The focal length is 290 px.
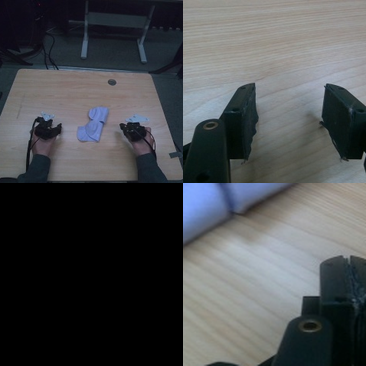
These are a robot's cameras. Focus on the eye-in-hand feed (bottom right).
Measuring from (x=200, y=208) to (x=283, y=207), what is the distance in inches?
1.81

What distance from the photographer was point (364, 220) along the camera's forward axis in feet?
0.53

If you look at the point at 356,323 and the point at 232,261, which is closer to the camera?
the point at 356,323

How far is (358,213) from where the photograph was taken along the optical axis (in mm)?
163

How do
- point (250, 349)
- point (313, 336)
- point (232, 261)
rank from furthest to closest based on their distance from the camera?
point (232, 261) → point (250, 349) → point (313, 336)

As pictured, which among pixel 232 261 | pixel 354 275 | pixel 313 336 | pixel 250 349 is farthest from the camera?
pixel 232 261

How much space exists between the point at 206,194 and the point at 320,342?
0.12 metres

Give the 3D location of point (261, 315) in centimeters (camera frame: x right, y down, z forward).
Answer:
(-0.6, 2.0, 14.1)

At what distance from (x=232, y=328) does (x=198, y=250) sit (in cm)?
4.9

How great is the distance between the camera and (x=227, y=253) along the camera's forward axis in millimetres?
159

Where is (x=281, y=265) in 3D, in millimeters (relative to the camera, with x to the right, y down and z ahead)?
(4, -5, 152)

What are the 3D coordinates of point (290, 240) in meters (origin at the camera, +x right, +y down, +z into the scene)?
(0.009, -0.019, 0.159)

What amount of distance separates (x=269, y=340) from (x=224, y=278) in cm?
4.0

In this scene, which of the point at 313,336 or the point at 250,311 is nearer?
the point at 313,336

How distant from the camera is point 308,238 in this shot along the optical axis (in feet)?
0.52

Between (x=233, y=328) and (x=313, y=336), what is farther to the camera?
(x=233, y=328)

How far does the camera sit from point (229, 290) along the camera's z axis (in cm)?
14.8

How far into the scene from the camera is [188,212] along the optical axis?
157 millimetres

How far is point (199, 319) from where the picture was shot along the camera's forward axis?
0.14 meters

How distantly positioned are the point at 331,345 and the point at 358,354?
0.02 meters

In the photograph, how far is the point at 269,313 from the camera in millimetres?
141

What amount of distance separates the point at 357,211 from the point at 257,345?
9.5 centimetres

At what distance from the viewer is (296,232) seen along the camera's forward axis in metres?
0.16
